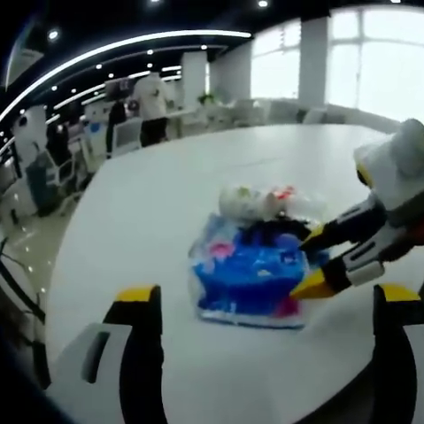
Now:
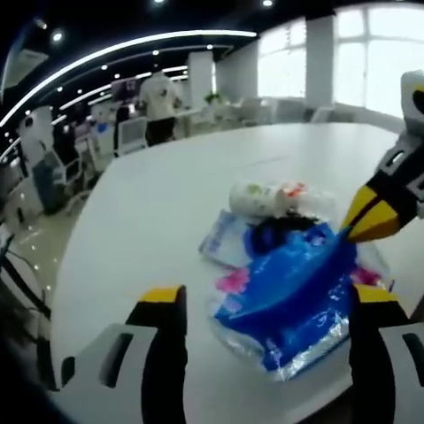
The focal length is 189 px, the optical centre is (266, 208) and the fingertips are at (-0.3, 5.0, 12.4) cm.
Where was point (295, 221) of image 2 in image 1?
[285, 224]
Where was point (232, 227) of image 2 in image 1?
[221, 231]
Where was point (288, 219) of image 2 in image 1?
[277, 222]
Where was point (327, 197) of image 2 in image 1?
[317, 200]
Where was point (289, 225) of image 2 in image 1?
[279, 228]
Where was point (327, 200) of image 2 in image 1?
[317, 203]
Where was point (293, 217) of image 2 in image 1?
[283, 220]
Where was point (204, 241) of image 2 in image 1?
[193, 245]
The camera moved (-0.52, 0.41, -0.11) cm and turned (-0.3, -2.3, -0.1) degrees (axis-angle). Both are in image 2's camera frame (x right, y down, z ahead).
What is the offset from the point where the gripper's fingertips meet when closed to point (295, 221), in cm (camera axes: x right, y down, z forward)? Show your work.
Same point in image 1: (285, 224)
Lens distortion: small
Without the rotation = (285, 224) rotated by (0.3, 2.3, 0.1) degrees = (293, 223)
Disparity in x = 293 - 295 = -2 px, too small to triangulate
Depth by eye: about 32.2 cm
Right of the camera = (x - centre x) * depth / focal length = (295 - 266) * 32.2 / 189 = 4.9 cm
Down from the camera = (y - centre y) * depth / focal length = (221 - 208) * 32.2 / 189 = 2.2 cm
Offset = (right, down, depth) - fingertips = (4.9, 2.2, 32.2) - (-0.3, 5.0, 12.4) = (5.2, -2.8, 19.8) cm
Between the fingers? no
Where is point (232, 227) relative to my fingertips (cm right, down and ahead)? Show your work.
Same point in image 1: (221, 231)
Lens distortion: small
Without the rotation = (221, 231) rotated by (0.3, 2.3, 0.1) degrees = (229, 230)
Disparity in x = 229 - 232 = -3 px, too small to triangulate
Depth by eye: about 31.6 cm
Right of the camera: about -5.7 cm
Down from the camera: about 3.4 cm
Offset = (right, down, depth) - fingertips = (-5.7, 3.4, 31.6) - (-0.3, 5.0, 12.4) = (-5.4, -1.6, 19.2) cm
Between the fingers? no
